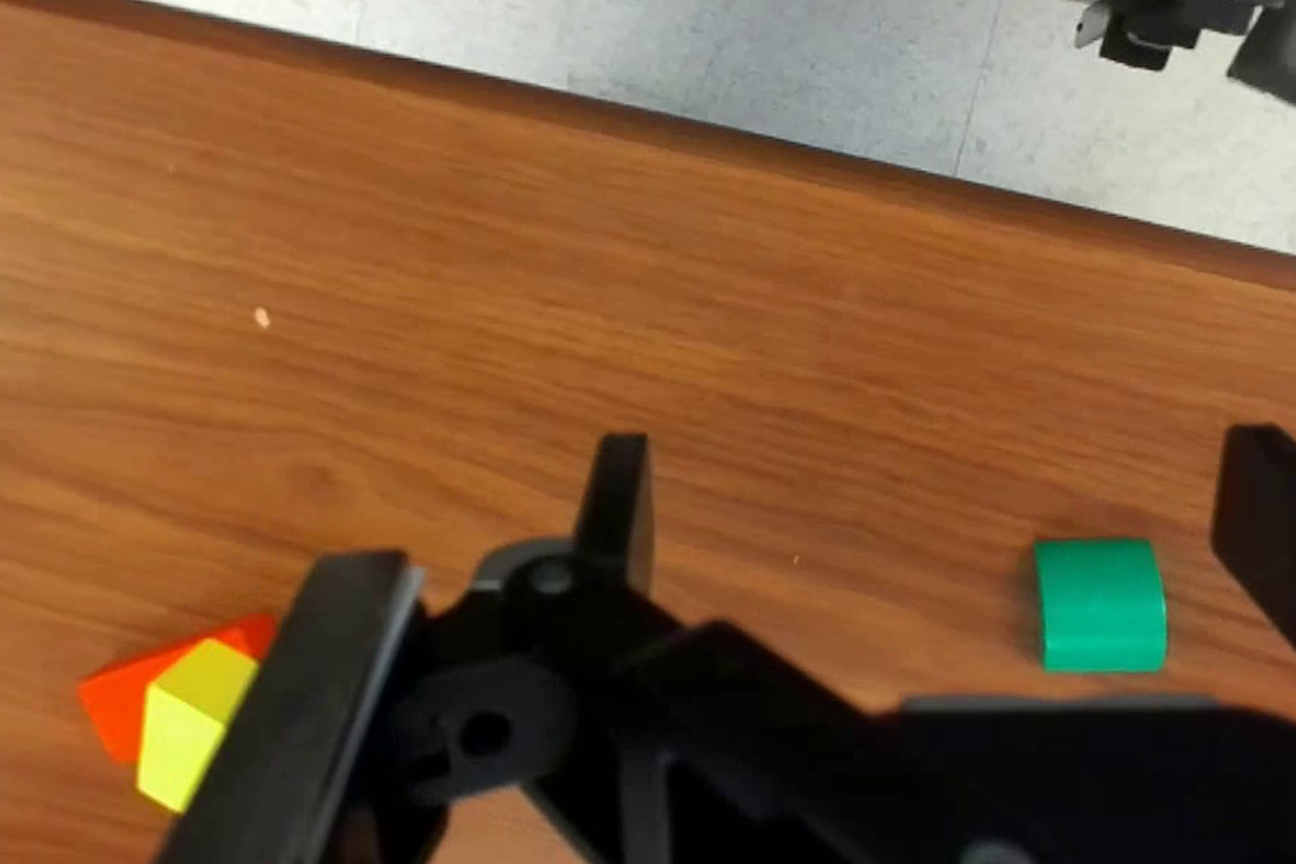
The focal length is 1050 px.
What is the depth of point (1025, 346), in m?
0.273
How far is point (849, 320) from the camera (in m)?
0.278
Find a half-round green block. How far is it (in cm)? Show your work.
Position in the image: (1100, 576)
Edge pixels: (1100, 540), (1100, 671)
Size in the image = 671 − 540 = 131 px
Actual size ≈ 3.6 cm
Distance = focal length × actual size ÷ size in the image = 1050 × 3.6 ÷ 131 = 28.9 cm
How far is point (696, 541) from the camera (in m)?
0.294
